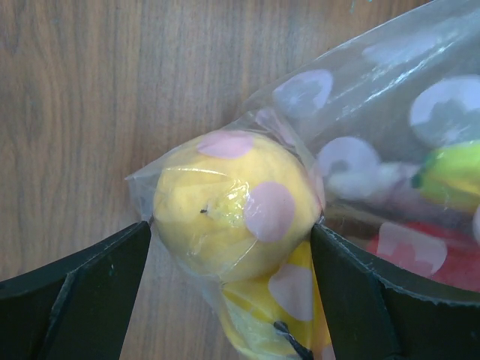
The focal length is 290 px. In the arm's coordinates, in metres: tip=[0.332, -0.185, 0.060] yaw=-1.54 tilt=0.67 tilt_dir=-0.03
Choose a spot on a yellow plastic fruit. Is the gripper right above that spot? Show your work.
Yellow plastic fruit: at (237, 204)
Going straight down, the gripper lands at: (228, 230)
Offset right in the picture ≈ 0.004 m
Offset up in the picture ≈ 0.020 m
Picture right, in the arm's axes = (cos(yaw), sin(yaw)) = (cos(-1.54), sin(-1.54)) = (0.031, -1.000)
Picture up, in the arm's axes = (-sin(yaw), cos(yaw)) = (1.000, 0.031)
Move = offset right × picture right + offset up × picture up = 0.004 × (0.031, -1.000) + 0.020 × (1.000, 0.031) = (0.020, -0.003) m
New position = tip + move = (0.332, -0.185) + (0.020, -0.003) = (0.352, -0.188) m
Length of the move = √(0.020² + (-0.003)²) = 0.02022 m
Lined up (within 0.02 m)? 0.02022 ≥ 0.02, so no
